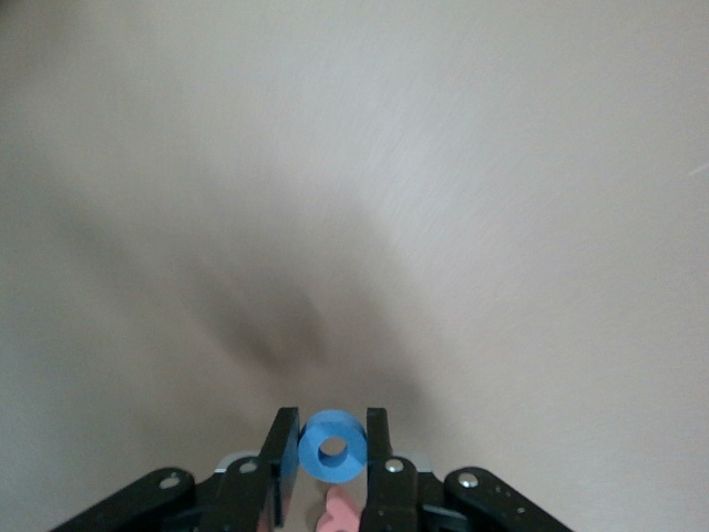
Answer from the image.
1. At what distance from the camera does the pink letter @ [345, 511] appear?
~0.191 m.
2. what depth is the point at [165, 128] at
~0.179 m.
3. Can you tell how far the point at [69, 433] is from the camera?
~0.192 m.
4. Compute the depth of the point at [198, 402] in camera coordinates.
~0.191 m.
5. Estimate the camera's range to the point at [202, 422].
~0.192 m.
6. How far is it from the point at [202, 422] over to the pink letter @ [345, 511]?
~0.075 m.
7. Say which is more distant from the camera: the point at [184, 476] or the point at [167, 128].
The point at [167, 128].
